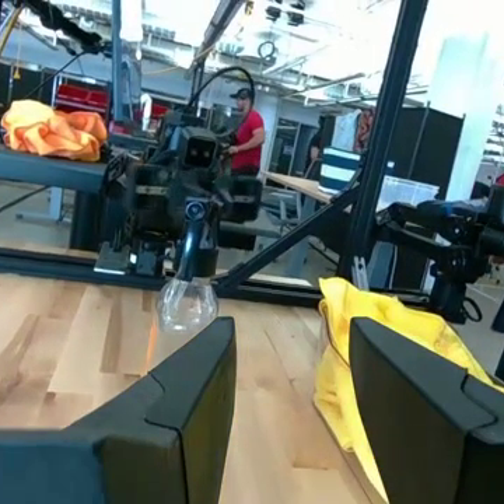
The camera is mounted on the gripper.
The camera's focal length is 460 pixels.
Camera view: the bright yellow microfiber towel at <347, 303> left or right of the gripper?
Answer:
right
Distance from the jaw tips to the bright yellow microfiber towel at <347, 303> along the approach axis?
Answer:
359 mm
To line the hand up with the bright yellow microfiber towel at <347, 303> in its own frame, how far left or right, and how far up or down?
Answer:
93 mm right, 164 mm down
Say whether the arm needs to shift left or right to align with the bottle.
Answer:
left
